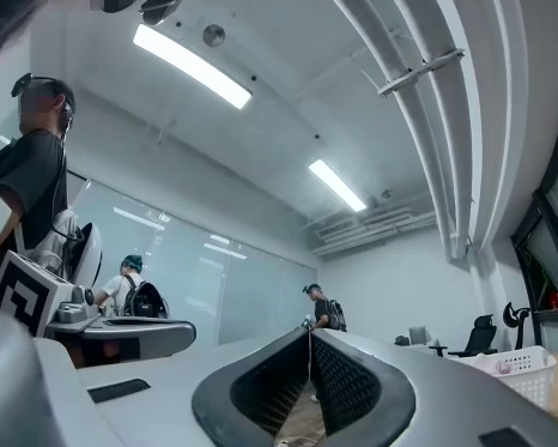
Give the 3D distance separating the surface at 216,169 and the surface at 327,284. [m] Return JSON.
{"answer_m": 3.38}
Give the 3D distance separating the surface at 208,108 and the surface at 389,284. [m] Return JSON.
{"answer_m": 4.12}
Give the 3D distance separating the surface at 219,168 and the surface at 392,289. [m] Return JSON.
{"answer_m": 3.95}
